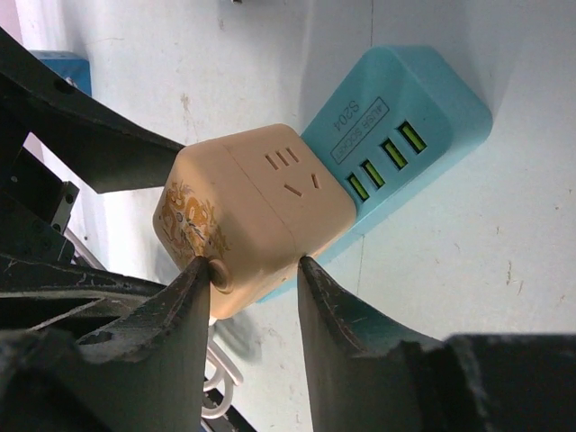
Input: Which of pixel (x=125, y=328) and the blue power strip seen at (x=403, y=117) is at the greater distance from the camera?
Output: the blue power strip seen at (x=403, y=117)
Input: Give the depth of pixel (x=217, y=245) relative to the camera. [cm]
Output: around 14 cm
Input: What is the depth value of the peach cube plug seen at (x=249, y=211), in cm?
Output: around 13 cm
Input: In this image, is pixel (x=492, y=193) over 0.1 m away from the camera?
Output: yes
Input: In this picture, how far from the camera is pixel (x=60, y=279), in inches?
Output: around 5 in
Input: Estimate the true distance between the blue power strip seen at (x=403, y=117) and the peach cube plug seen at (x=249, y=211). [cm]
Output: around 6 cm
